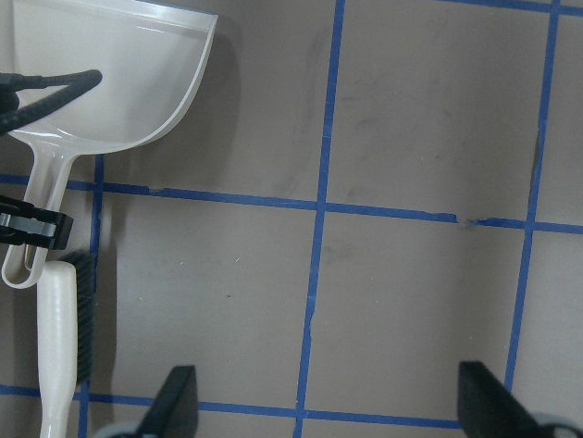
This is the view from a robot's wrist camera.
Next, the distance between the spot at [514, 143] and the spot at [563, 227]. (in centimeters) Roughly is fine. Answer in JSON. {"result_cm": 11}
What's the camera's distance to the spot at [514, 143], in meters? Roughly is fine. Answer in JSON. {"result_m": 0.47}
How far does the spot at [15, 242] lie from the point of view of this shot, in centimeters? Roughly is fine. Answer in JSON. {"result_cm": 36}
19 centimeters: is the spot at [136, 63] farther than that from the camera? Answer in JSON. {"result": true}
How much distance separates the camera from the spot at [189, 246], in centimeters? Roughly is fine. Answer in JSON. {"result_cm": 48}
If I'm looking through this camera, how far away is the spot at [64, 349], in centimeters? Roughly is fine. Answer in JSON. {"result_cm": 43}
